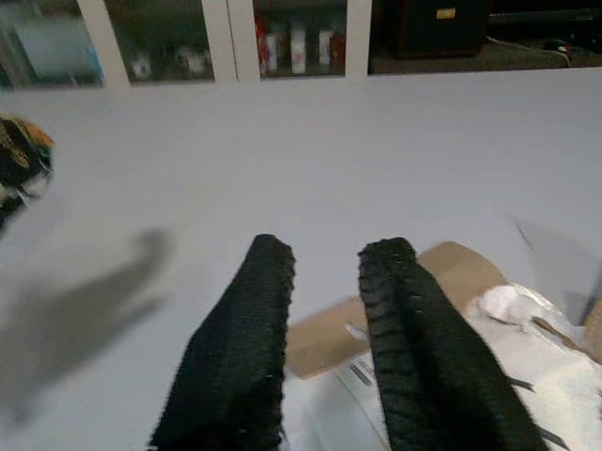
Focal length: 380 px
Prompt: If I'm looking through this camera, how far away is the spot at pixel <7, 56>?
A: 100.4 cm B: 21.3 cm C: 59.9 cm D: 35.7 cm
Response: A: 100.4 cm

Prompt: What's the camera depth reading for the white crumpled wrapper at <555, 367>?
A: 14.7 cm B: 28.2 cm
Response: A: 14.7 cm

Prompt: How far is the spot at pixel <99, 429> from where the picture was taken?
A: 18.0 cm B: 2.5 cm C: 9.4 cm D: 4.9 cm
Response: A: 18.0 cm

